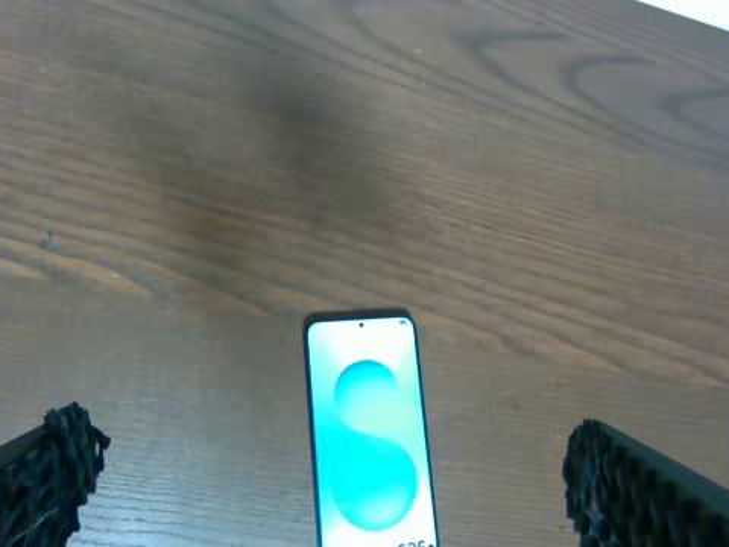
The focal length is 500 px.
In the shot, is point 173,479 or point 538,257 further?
point 538,257

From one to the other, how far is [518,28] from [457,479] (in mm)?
369

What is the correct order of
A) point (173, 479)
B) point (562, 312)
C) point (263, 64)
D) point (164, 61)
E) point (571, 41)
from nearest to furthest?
point (173, 479)
point (164, 61)
point (263, 64)
point (562, 312)
point (571, 41)

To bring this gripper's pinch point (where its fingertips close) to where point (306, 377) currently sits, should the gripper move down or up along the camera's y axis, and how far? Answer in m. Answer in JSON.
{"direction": "down", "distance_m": 0.033}

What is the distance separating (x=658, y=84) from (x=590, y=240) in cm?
18.3

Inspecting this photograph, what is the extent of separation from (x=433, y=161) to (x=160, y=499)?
29.1cm

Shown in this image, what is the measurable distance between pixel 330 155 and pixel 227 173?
0.075 m

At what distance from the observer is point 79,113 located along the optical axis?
12.07 inches

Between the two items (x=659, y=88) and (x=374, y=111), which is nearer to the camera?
(x=374, y=111)

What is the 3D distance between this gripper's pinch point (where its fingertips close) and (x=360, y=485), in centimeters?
22.8

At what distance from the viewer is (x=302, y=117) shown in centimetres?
35.3

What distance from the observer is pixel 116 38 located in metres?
0.325

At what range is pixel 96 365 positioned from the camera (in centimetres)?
27.9

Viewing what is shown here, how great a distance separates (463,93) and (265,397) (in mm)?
279

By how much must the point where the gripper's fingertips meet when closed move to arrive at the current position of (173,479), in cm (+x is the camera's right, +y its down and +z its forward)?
(-10.4, 8.6, 18.4)

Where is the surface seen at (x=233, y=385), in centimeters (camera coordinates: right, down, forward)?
(-8.1, 6.9, 30.0)

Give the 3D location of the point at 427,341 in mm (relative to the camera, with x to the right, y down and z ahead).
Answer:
(43, 47, 344)

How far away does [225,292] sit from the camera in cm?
31.0

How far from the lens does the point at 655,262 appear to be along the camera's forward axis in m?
0.419

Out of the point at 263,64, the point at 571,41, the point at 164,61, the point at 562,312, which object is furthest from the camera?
the point at 571,41

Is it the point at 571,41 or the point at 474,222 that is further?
the point at 571,41

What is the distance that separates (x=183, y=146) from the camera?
1.058 ft

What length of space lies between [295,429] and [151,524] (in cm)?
9.7

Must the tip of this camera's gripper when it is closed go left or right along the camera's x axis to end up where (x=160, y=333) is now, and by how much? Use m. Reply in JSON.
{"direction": "left", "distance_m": 0.118}

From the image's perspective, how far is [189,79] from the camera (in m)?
0.334

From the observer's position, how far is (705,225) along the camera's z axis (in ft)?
1.458

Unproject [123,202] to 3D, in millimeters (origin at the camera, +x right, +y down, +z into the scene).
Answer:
(-153, -45, 303)
